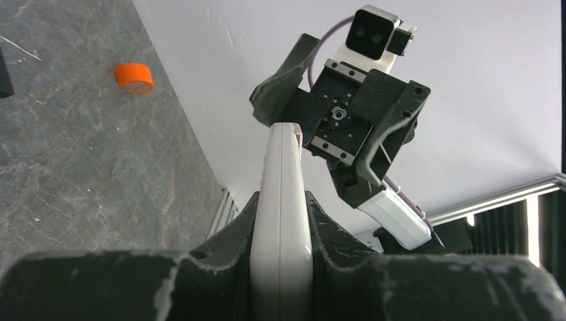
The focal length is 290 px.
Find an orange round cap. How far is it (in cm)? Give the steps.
Position in the image: (133, 76)
Edge pixels: (133, 62), (133, 92)
Size in pixels = 92 - 62 = 30 px
True size ≈ 5.0 cm
Depth = focal length * true size / size in pixels = 290 * 5.0 / 30 = 48.3 cm
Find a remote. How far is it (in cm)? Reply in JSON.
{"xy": [280, 201], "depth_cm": 9.6}
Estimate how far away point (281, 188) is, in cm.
10.4
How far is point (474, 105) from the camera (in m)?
0.75
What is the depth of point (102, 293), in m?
0.03
